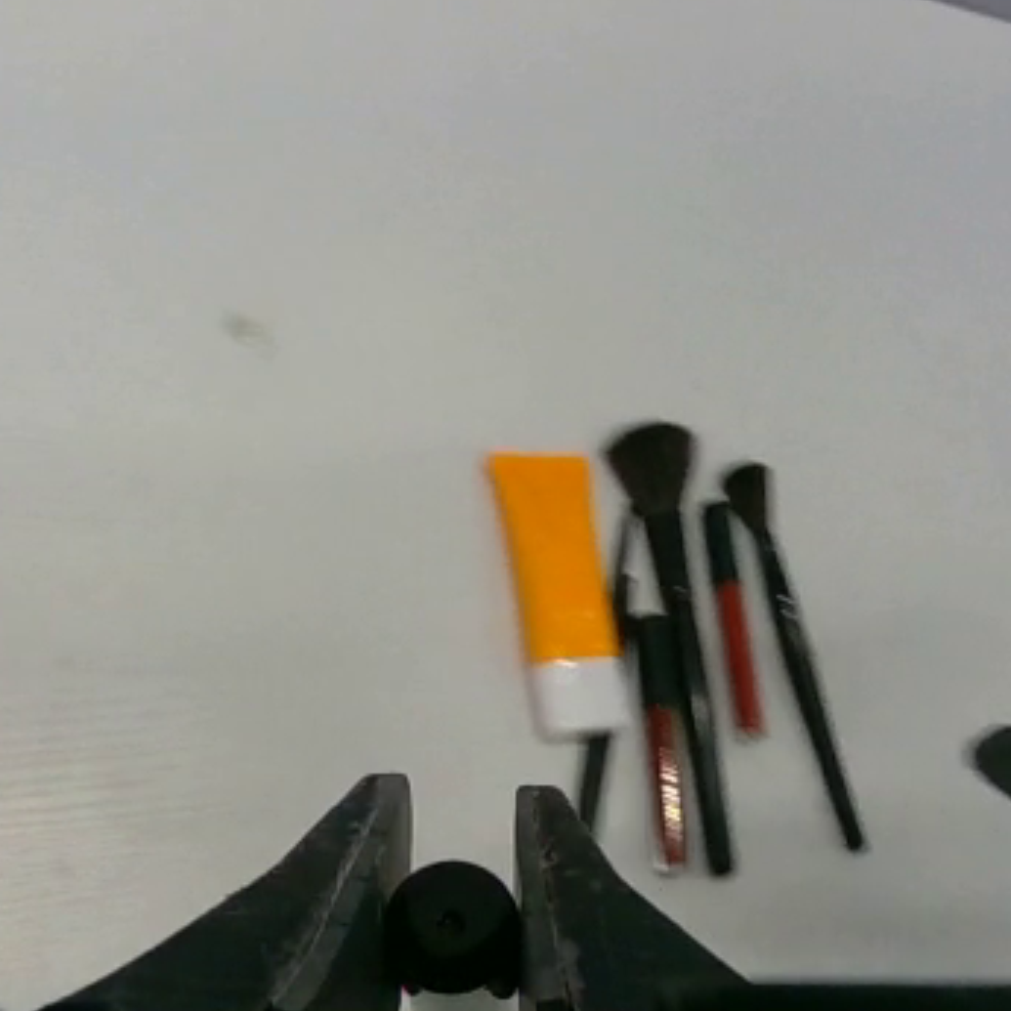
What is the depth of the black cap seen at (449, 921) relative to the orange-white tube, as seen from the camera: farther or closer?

closer

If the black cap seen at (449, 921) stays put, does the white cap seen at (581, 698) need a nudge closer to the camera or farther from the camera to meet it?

closer

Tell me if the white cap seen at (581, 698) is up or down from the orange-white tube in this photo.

down

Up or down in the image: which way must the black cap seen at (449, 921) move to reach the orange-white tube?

up

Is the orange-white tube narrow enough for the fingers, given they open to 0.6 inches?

no

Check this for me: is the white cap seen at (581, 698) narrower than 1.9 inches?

yes

